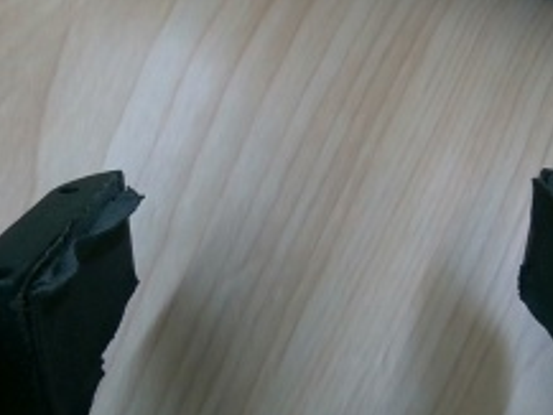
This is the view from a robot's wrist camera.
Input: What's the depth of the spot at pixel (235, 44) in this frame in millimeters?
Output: 139 mm
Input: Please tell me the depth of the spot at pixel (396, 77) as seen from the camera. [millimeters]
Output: 134 mm
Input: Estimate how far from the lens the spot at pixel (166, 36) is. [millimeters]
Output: 141 mm
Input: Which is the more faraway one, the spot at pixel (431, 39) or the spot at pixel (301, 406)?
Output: the spot at pixel (431, 39)
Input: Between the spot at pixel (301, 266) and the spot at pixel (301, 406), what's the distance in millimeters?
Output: 28 mm
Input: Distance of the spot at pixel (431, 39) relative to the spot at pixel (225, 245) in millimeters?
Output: 74 mm
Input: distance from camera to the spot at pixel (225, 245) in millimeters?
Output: 118 mm
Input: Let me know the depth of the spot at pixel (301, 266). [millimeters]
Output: 116 mm
